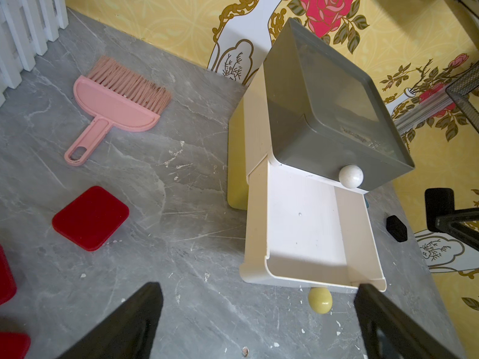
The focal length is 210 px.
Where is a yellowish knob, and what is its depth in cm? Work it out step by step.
Location: (319, 295)
Endpoints: (308, 300), (332, 300)
Size in pixels = 332 − 308 = 24 px
Physical size ≈ 2.8 cm
Depth = focal length × physical size ÷ size in pixels = 210 × 2.8 ÷ 24 = 24.5 cm
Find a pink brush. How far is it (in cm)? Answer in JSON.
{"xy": [125, 101], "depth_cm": 33.9}
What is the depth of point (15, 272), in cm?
20.6
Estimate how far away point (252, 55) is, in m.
0.519
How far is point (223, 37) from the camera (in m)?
0.475
